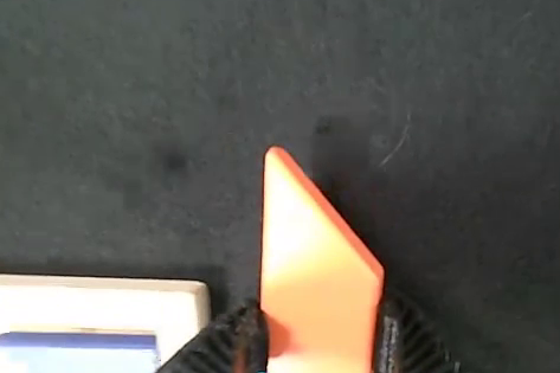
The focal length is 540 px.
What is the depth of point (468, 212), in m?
0.129
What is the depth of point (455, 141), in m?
0.125
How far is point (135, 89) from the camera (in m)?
0.131
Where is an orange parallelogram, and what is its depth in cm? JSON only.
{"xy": [320, 274], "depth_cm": 11.7}
